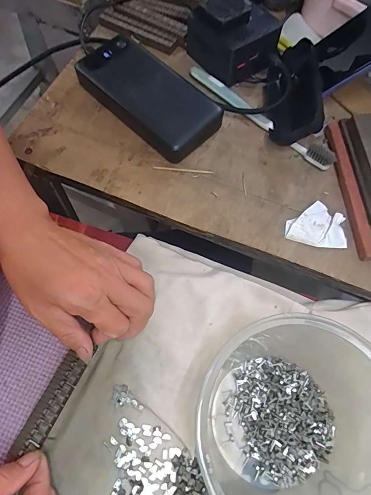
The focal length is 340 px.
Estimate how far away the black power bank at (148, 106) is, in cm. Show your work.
Opposite edges: (94, 49), (203, 143)
Physical size ≈ 14.9 cm
Size in pixels = √((203 - 94)² + (143 - 49)²) = 144 px
Distance from the camera = focal length × physical size / size in pixels = 340 × 14.9 / 144 = 35.2 cm
